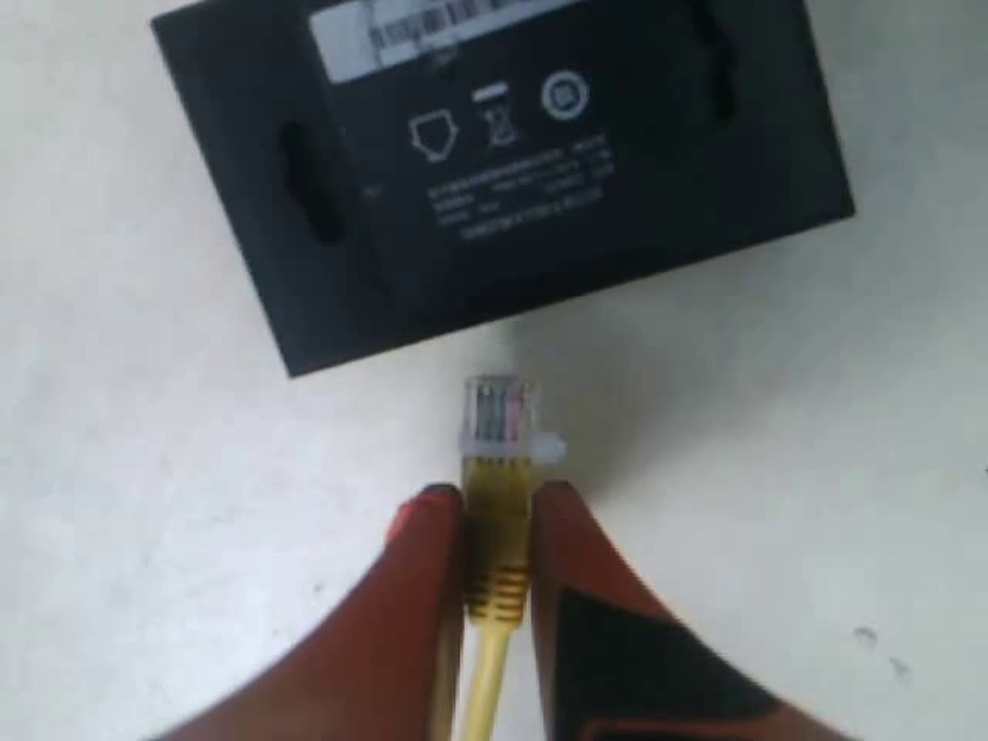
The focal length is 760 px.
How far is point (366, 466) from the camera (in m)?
0.136
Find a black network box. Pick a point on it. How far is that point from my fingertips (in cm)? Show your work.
Where the fingertips would meet: at (501, 539), depth ≈ 12.0 cm
Black network box: at (494, 172), depth ≈ 10.1 cm
Forward = object depth − fingertip depth = 10.1 − 12.0 = -1.9 cm
Right of the fingertips ≈ -0.1 cm
Down from the fingertips ≈ -5.4 cm
Distance = √(forward² + right² + down²) = √((-1.9)² + (-0.1)² + (-5.4)²) = 5.7 cm
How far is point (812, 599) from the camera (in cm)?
13.6
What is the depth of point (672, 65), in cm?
9.7
